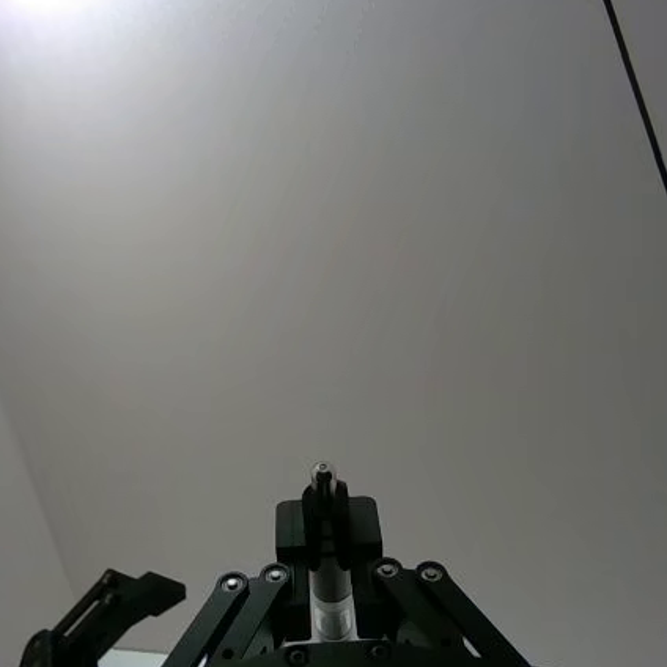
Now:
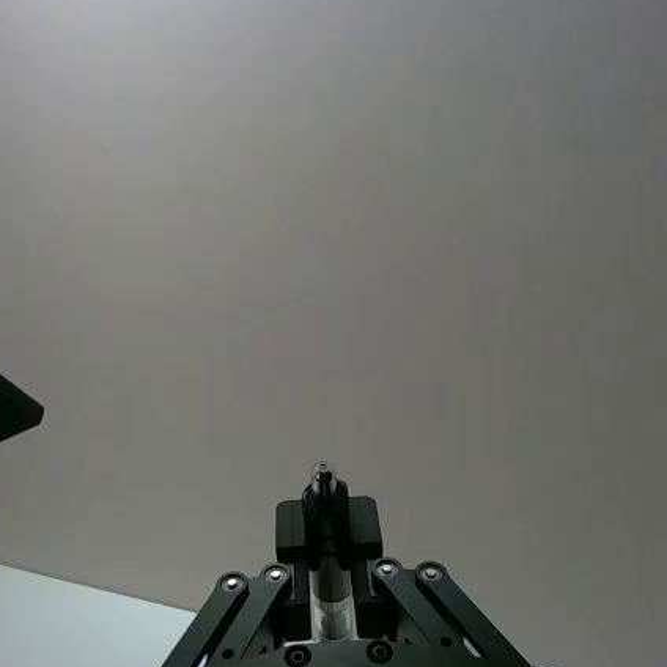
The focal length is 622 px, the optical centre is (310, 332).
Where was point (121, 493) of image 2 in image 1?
[216, 571]
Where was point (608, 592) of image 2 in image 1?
[663, 586]
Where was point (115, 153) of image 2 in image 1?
[148, 280]
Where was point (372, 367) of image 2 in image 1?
[411, 426]
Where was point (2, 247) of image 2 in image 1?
[65, 375]
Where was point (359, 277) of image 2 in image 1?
[383, 351]
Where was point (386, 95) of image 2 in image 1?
[370, 195]
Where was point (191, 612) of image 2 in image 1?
hidden
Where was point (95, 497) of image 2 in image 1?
[193, 579]
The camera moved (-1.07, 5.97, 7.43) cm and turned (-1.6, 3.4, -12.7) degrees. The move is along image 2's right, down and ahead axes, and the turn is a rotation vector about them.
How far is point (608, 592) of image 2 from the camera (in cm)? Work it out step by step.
In image 1: (663, 586)
Lens distortion: small
Corrected for the turn = (663, 586) rotated by (1.6, -3.4, 12.7) degrees = (553, 624)
Parallax in x = 553 - 608 = -55 px
Pixels from centre = 553 - 310 = 243 px
Depth = (focal length * move right - pixels from centre * move ahead) / parallax = (622 * (-1.07) - 243 * 7.43) / (-55) = (-665.54 - 1805.49) / (-55) = -2471.03 / (-55) = 44.9 cm
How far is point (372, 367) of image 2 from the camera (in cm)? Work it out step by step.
In image 1: (411, 426)
Lens distortion: small
Corrected for the turn = (411, 426) rotated by (1.6, -3.4, 12.7) degrees = (352, 423)
Parallax in y = 423 - 367 = 56 px
Pixels from centre = 423 - 332 = 91 px
Depth = (focal length * move down - pixels from centre * move ahead) / parallax = (622 * 5.97 - 91 * 7.43) / 56 = (3713.34 - 676.13) / 56 = 3037.21 / 56 = 54.2 cm
